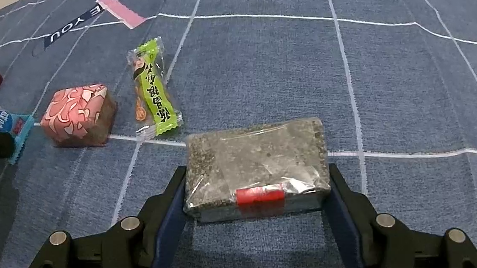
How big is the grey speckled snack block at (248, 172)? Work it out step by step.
True span ~ 5.6 cm
Endpoints: (186, 181), (326, 161)
Span in the image = sqrt((326 - 186)**2 + (181 - 161)**2) = 141 px
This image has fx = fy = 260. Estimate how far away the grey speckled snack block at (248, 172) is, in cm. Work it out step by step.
Depth = focal length * true span / span in the image = 260 * 5.6 / 141 = 10.3 cm
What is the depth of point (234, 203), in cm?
9.3
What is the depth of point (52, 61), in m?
0.204
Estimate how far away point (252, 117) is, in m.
0.149
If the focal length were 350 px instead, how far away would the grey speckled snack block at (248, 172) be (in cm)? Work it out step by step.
Depth = focal length * true span / span in the image = 350 * 5.6 / 141 = 13.9 cm
